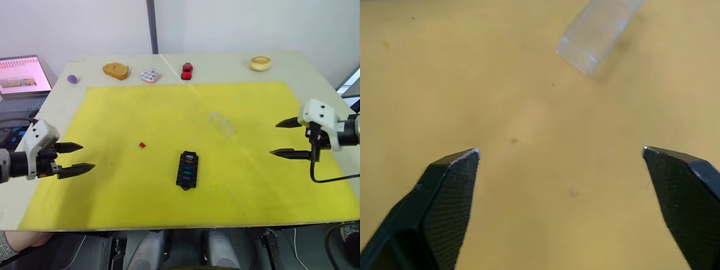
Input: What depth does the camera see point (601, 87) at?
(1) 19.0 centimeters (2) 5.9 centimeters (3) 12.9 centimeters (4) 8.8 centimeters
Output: (1) 19.0 centimeters
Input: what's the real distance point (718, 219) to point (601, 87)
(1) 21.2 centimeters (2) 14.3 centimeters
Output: (2) 14.3 centimeters
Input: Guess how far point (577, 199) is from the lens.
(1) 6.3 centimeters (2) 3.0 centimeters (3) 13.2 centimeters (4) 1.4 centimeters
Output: (3) 13.2 centimeters
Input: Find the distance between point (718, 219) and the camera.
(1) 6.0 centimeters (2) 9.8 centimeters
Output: (1) 6.0 centimeters
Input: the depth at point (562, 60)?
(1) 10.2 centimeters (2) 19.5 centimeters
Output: (2) 19.5 centimeters
